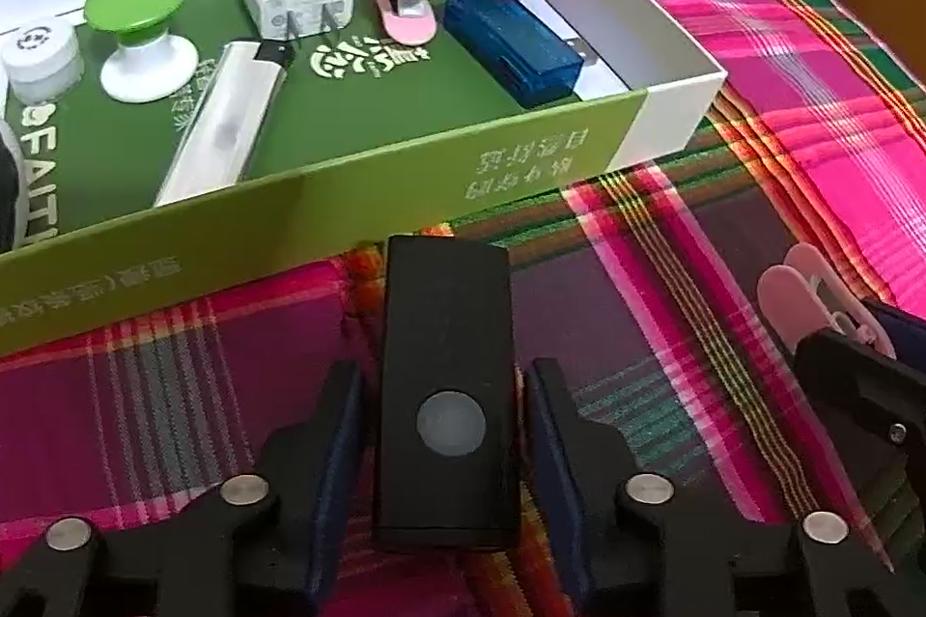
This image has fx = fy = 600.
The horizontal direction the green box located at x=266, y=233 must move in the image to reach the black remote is right.
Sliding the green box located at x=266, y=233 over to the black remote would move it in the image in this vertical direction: down.
